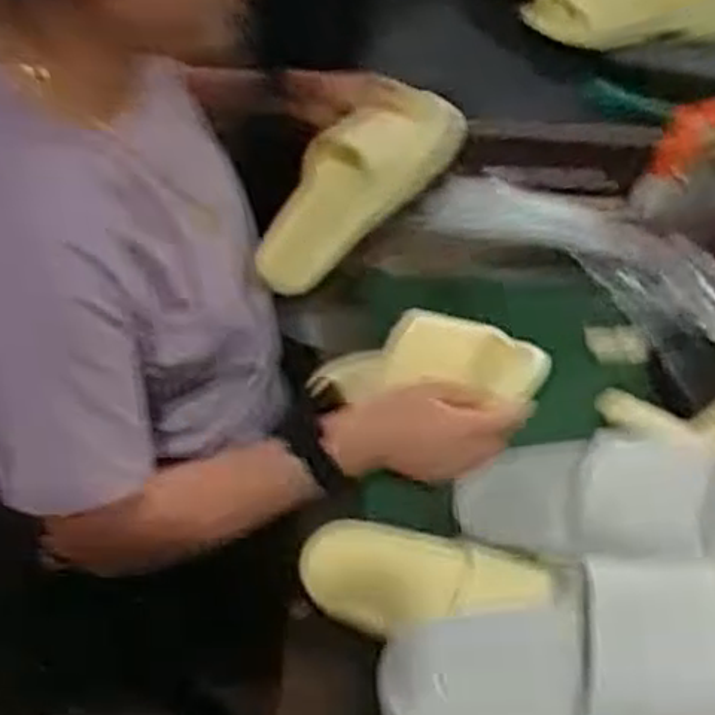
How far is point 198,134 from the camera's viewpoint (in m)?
0.92

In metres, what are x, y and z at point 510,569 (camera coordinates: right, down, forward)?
(0.114, 0.159, 0.785)

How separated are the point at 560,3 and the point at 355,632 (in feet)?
2.59

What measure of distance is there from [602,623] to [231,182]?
0.52 metres

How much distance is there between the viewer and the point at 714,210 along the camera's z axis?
1.17 meters

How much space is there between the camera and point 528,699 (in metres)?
0.70

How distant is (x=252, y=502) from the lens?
2.685 ft

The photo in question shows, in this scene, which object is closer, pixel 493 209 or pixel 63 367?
pixel 63 367

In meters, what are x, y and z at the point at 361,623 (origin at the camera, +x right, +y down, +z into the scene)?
(0.003, 0.206, 0.818)

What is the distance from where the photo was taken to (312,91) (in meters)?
1.05

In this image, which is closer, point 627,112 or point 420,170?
point 420,170

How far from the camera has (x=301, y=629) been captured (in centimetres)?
83.6

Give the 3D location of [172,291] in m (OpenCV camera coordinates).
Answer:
(-0.147, -0.053, 0.855)

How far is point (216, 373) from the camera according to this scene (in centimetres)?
96.4

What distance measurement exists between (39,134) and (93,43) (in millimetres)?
76

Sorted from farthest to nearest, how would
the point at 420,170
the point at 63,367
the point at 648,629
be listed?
the point at 420,170
the point at 63,367
the point at 648,629

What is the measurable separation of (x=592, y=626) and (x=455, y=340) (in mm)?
277

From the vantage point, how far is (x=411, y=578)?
0.81 metres

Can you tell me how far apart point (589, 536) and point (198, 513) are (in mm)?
295

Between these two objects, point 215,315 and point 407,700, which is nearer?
point 407,700

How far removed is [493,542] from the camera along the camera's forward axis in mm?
841

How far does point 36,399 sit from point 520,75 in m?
0.69

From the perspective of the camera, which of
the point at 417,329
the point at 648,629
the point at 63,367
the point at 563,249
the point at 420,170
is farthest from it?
the point at 563,249
